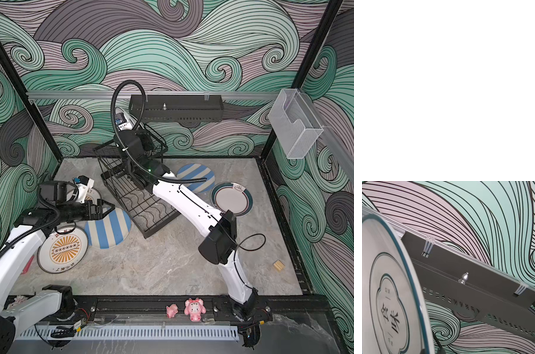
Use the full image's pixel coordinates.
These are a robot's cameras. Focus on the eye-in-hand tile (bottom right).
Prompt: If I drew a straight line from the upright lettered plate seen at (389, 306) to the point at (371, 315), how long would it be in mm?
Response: I get 47 millimetres.

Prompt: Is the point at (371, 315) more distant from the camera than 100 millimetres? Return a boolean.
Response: True

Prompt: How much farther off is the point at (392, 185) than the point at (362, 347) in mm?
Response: My estimate is 155 millimetres.

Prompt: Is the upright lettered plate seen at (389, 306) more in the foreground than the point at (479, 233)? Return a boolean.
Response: True

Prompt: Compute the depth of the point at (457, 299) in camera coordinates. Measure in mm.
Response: About 277 millimetres.

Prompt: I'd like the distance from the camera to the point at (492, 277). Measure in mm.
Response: It's about 401 millimetres away.

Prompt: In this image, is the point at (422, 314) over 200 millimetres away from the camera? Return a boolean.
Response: False

